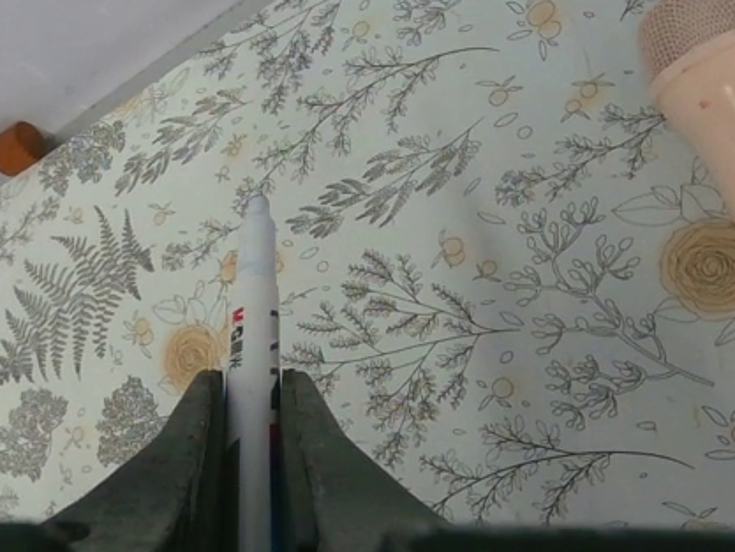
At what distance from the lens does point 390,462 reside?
36.2 centimetres

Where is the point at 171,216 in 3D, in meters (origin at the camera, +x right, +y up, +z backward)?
(-0.118, 0.036, -0.448)

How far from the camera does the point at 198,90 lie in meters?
0.456

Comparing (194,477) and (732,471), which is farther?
(732,471)

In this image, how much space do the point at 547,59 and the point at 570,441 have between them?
0.563 feet

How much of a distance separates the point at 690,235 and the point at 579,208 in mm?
45

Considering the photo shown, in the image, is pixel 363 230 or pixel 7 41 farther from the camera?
pixel 7 41

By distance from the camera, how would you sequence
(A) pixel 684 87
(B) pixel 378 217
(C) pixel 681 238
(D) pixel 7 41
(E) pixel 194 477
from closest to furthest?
1. (E) pixel 194 477
2. (A) pixel 684 87
3. (C) pixel 681 238
4. (B) pixel 378 217
5. (D) pixel 7 41

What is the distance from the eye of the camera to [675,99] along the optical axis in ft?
0.983

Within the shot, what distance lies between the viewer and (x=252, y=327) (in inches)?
5.58

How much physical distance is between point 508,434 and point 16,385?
32.7 cm

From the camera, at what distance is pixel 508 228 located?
0.358 meters

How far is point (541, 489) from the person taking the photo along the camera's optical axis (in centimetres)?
33.1

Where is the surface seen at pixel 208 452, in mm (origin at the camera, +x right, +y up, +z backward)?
(-21, -23, -96)

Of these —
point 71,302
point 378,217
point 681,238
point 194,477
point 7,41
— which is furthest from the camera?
point 71,302

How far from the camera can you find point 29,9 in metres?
0.417

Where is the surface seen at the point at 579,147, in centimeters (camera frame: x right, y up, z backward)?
(9.0, 5.6, -35.1)

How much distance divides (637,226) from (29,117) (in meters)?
0.393

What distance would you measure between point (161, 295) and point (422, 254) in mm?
163

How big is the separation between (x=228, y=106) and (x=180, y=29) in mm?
74

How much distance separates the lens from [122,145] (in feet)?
1.564

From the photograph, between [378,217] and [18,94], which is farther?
[18,94]

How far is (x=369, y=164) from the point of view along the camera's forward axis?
0.396 meters
